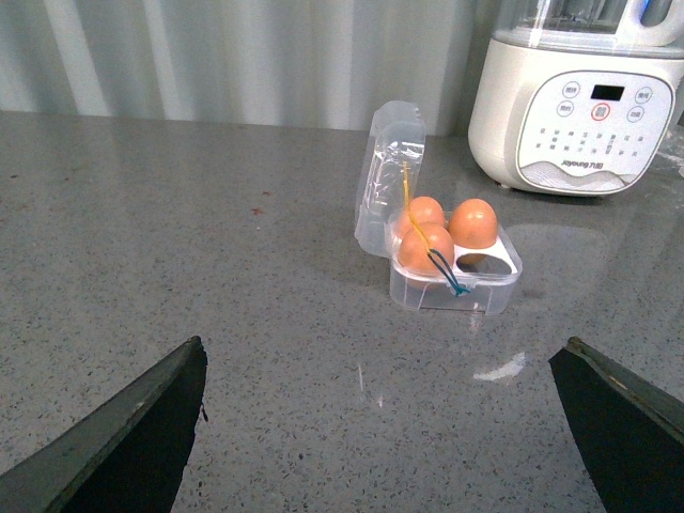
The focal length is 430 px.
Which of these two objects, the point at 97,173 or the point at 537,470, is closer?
the point at 537,470

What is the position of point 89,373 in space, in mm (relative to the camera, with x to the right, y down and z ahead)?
(-156, 69, 263)

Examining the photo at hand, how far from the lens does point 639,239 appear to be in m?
0.448

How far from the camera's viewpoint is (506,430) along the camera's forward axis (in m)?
0.241

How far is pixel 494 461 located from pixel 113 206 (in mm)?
434

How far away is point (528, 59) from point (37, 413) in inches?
20.73

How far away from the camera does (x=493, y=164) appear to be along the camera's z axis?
530 mm

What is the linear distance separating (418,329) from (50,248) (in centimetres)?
33.2

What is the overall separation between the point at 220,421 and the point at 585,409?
0.199 m

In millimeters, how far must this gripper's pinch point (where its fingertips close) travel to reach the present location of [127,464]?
56

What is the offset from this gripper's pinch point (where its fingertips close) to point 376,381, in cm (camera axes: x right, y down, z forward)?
(1.3, 5.3, 16.6)

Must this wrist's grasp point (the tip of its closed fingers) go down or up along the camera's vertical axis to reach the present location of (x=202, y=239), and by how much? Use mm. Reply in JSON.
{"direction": "up", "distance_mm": 43}

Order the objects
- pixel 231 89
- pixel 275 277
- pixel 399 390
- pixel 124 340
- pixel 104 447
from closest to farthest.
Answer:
1. pixel 104 447
2. pixel 399 390
3. pixel 124 340
4. pixel 275 277
5. pixel 231 89

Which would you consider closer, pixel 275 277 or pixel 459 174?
pixel 275 277

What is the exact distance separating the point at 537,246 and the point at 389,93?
416mm

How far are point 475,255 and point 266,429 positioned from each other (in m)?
0.206

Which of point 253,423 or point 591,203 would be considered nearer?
point 253,423

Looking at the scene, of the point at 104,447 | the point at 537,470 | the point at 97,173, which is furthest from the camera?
the point at 97,173

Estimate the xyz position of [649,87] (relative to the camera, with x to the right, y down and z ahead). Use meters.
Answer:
(0.314, -0.179, 0.431)

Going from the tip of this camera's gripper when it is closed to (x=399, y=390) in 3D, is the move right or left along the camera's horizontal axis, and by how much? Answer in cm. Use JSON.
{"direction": "right", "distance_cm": 2.7}

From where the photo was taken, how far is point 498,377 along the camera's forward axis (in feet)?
0.902

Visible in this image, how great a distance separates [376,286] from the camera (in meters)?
0.353

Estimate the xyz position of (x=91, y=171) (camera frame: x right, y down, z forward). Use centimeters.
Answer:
(-31.8, -11.7, 53.9)

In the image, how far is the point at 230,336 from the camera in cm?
29.6

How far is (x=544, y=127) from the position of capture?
46.3cm

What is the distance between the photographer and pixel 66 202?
0.462 meters

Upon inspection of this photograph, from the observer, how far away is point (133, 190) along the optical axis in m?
0.495
